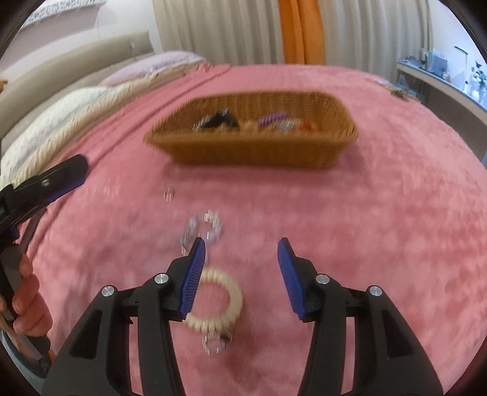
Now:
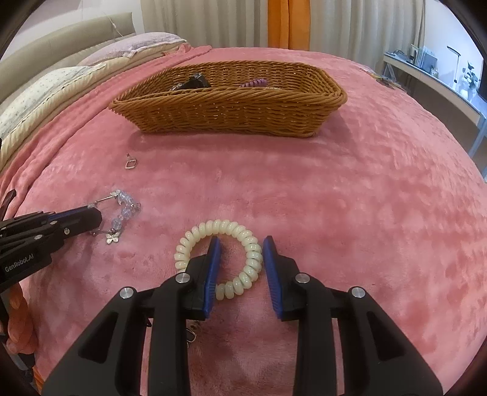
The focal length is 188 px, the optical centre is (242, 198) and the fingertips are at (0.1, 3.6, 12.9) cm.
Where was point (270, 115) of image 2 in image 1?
[291, 152]
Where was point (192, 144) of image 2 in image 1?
[223, 177]
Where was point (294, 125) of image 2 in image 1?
[313, 159]
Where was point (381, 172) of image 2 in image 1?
[390, 198]
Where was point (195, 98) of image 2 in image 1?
[226, 140]
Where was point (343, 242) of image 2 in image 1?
[351, 265]
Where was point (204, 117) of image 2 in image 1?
[233, 153]
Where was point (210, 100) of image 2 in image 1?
[238, 142]
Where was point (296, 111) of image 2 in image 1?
[314, 149]
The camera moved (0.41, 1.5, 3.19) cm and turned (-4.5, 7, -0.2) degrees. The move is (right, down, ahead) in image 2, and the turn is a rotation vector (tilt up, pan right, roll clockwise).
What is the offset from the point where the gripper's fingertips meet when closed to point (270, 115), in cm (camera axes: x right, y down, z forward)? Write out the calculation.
Match in image 1: (291, 152)
Lens distortion: too large to triangulate
Depth by eye ≈ 17.3 cm
Right of the camera ≈ 2.7 cm
Down from the camera ≈ -8.2 cm
From the fingertips = (right, down, depth) - fingertips = (2.7, -8.2, 17.3) - (0.1, 3.6, 12.9) = (2.6, -11.8, 4.4) cm
Would the fingertips close on that exact spot? no
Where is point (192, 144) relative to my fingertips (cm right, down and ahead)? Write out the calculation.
Match in image 1: (223, 177)
Lens distortion: too large to triangulate
Depth by eye ≈ 19.8 cm
Right of the camera ≈ -5.6 cm
Down from the camera ≈ -5.9 cm
From the fingertips = (right, down, depth) - fingertips = (-5.6, -5.9, 19.8) - (0.1, 3.6, 12.9) = (-5.7, -9.5, 6.9) cm
Would the fingertips close on that exact spot? no
